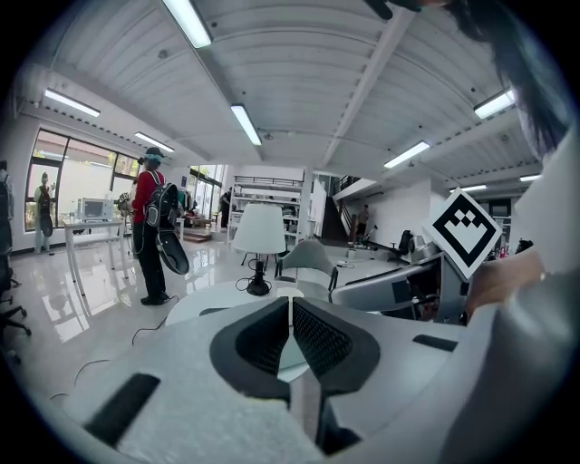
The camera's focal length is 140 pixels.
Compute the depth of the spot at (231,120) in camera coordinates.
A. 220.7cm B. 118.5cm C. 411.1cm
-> A. 220.7cm
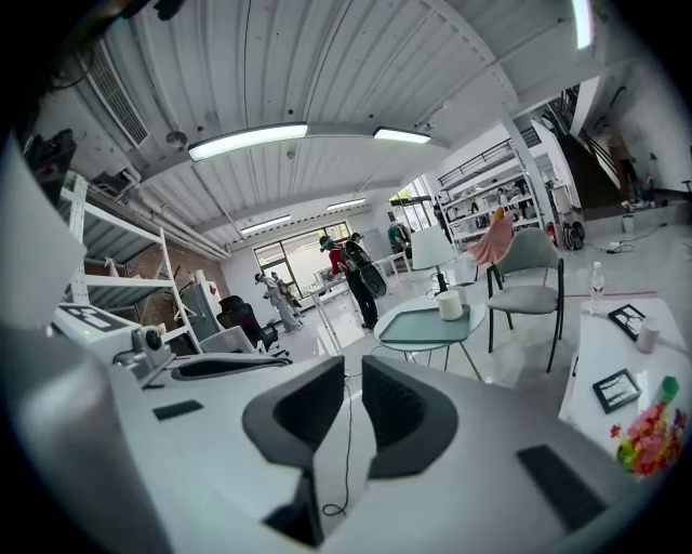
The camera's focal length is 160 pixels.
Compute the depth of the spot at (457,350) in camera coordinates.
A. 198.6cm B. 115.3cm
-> B. 115.3cm
